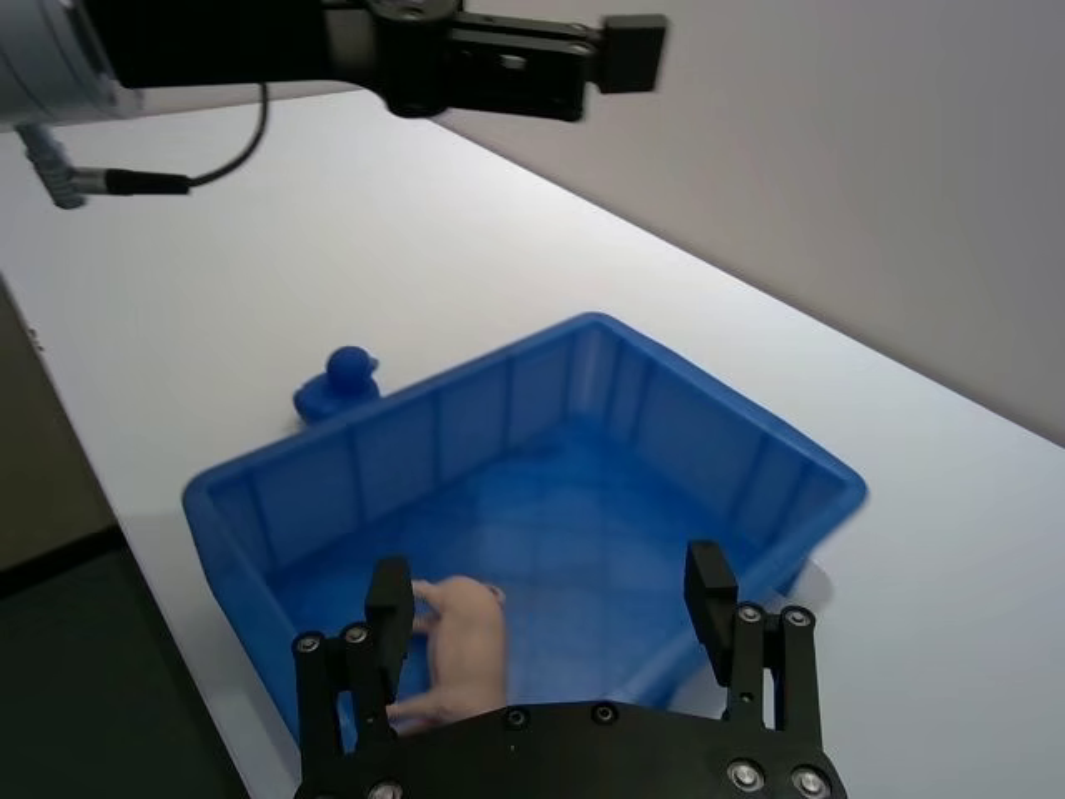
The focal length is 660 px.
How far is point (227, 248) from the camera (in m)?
0.542
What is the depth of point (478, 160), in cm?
73.8
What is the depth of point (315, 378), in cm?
39.5
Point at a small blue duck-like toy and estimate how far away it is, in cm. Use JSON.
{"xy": [336, 388], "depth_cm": 38.4}
